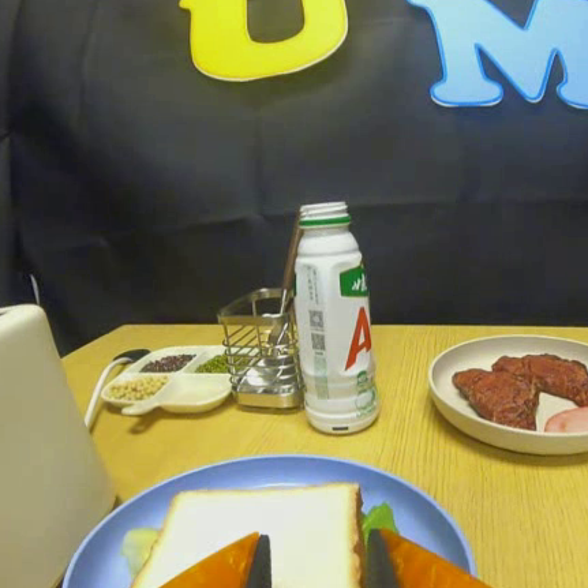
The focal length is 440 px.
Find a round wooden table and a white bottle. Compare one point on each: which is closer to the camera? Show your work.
Round wooden table: pixel (524, 509), depth ≈ 24.0 cm
White bottle: pixel (333, 325), depth ≈ 31.9 cm
Compare the depths: 24.0 < 31.9
Closer to the camera: round wooden table
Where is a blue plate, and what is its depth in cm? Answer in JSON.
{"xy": [253, 476], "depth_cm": 27.2}
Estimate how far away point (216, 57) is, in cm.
54.1
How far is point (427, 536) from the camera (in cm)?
21.3
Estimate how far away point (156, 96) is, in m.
0.572
